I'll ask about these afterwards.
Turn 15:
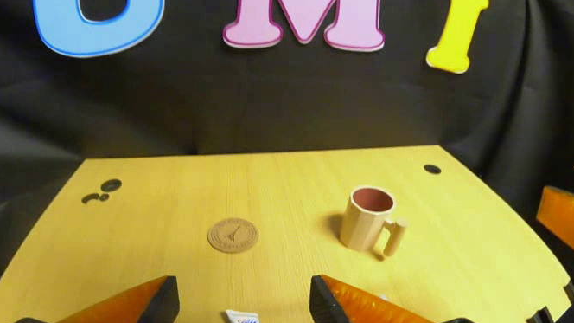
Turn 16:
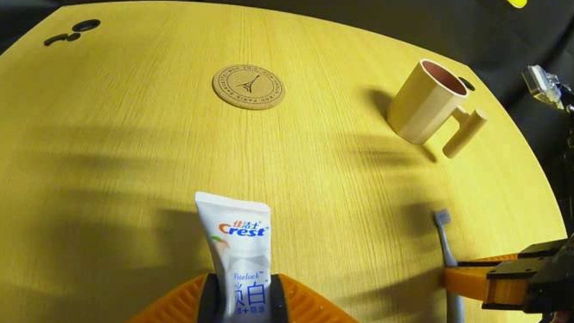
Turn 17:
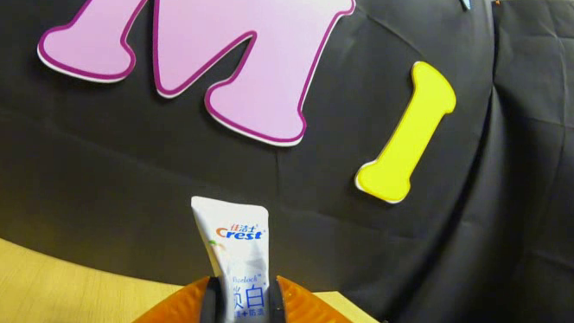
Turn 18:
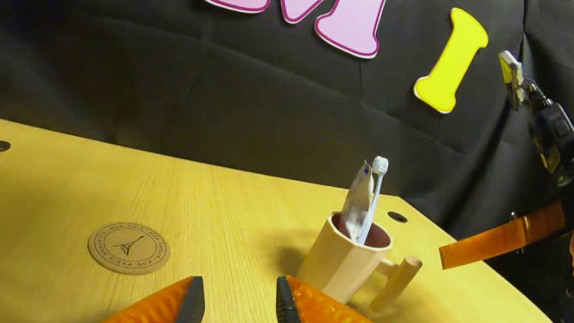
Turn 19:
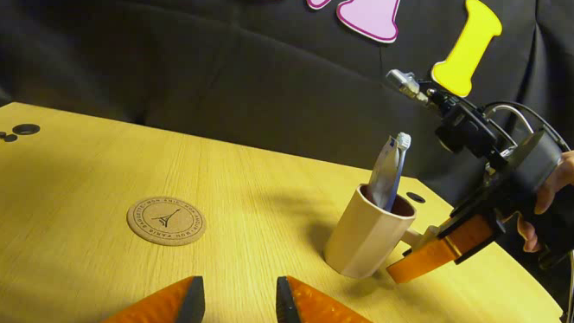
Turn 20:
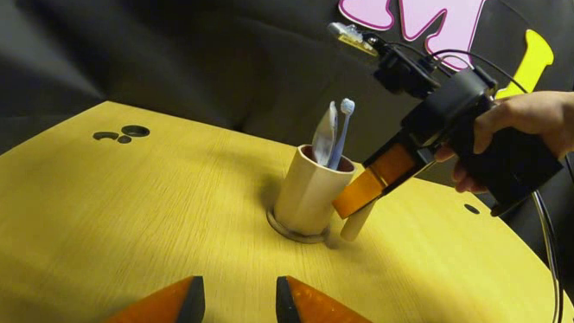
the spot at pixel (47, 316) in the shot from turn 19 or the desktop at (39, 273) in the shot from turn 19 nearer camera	spot at pixel (47, 316) in the shot from turn 19
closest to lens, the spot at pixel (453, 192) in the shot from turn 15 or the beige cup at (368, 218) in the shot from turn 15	beige cup at (368, 218) in the shot from turn 15
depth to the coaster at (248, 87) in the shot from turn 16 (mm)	333
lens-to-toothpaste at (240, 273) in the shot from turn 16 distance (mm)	119
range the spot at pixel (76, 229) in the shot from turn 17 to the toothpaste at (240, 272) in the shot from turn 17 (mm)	326
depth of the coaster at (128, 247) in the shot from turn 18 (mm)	251
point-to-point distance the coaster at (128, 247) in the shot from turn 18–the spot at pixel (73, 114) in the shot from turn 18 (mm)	343
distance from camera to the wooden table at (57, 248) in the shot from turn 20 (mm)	176
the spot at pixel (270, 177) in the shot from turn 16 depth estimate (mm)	262
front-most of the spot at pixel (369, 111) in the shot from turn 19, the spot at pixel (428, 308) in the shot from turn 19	spot at pixel (428, 308) in the shot from turn 19
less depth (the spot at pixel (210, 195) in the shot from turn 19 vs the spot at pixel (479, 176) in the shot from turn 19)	spot at pixel (210, 195) in the shot from turn 19
